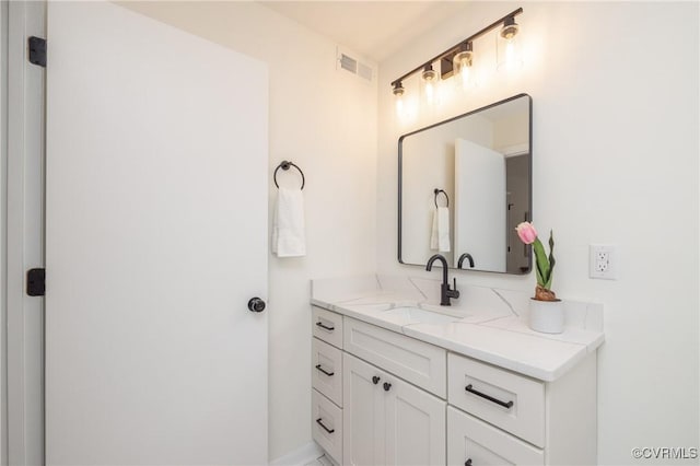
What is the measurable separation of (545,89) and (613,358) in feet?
3.60

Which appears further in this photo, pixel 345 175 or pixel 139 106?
pixel 345 175

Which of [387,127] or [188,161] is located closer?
[188,161]

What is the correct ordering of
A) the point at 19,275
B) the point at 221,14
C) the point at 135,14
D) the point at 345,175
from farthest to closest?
the point at 345,175 > the point at 221,14 > the point at 135,14 > the point at 19,275

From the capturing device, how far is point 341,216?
6.35 feet

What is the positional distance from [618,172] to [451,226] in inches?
28.8

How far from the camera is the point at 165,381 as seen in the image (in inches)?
49.4

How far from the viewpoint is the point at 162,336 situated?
1.24m

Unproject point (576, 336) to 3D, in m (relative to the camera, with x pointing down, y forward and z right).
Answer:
(0.37, 1.11, 0.81)

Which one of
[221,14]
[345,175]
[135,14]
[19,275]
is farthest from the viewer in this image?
[345,175]

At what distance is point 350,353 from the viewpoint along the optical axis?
1511 mm

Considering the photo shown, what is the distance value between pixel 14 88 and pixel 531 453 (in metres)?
1.91

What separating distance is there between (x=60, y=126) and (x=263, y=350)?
117cm

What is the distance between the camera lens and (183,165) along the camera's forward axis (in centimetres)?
128

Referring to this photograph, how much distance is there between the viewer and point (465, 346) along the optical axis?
1.01 m

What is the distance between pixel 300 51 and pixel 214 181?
946 mm

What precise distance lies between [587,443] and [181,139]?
1.88 m

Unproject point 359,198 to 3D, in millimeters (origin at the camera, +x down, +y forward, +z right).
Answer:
(-225, 2041, 61)

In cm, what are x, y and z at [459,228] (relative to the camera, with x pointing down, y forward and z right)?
(-3, 167, 59)

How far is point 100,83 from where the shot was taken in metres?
1.12

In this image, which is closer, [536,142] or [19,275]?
[19,275]

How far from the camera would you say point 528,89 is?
140 centimetres

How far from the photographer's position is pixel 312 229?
1800mm
